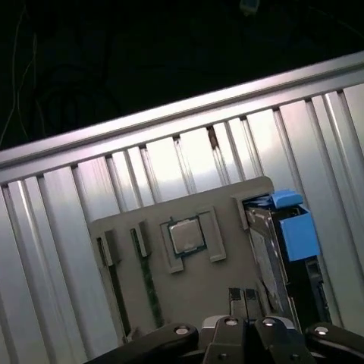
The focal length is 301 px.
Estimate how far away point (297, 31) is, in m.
1.190
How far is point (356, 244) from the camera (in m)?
0.347
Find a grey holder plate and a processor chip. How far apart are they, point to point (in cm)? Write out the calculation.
Grey holder plate: at (211, 277), depth ≈ 33.0 cm
Processor chip: at (186, 236), depth ≈ 32.2 cm
Difference in the image plane ≈ 5.3 cm
Depth difference = 33.0 − 32.2 = 0.8 cm
Straight-line distance = √(difference in the image plane² + depth difference²) = √(5.3² + 0.8²) = 5.4 cm
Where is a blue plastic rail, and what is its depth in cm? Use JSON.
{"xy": [295, 227], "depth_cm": 18.3}
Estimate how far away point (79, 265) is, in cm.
33.3
